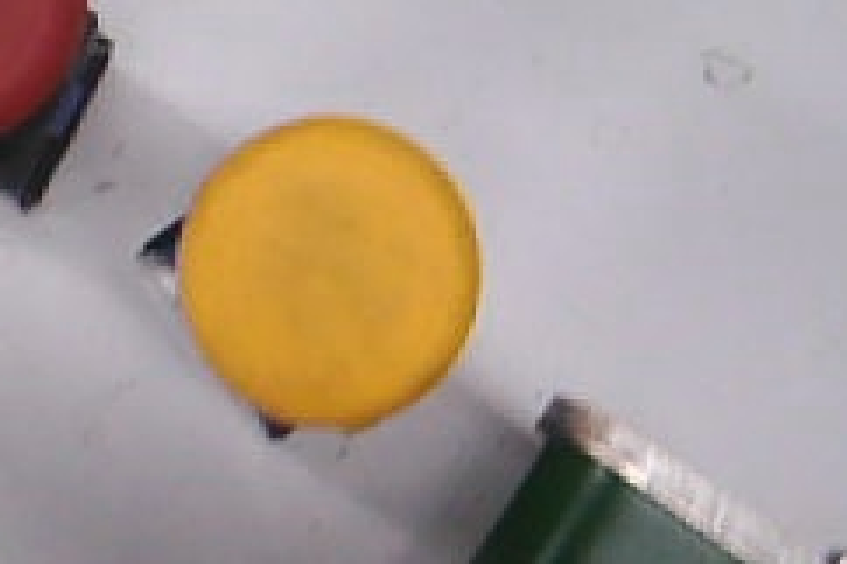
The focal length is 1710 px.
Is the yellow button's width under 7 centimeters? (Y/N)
Y.

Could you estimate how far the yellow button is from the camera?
Approximately 21.2 centimeters.

